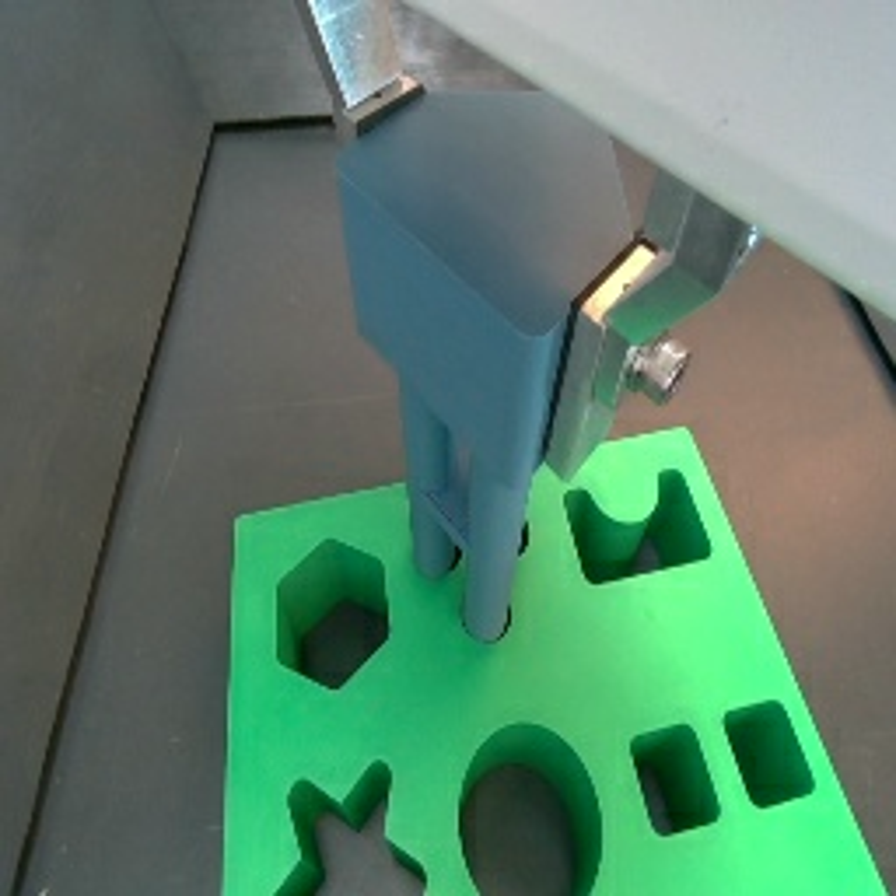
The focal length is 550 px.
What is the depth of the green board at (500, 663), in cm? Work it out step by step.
Actual size: about 23.1 cm
Edge pixels: (232, 663), (785, 663)
Apparent size = 785 - 232 = 553 px
Distance from the camera = focal length * actual size / apparent size = 550 * 23.1 / 553 = 23.0 cm
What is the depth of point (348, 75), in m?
0.13
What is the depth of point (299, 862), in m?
0.20
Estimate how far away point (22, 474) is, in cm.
28.3
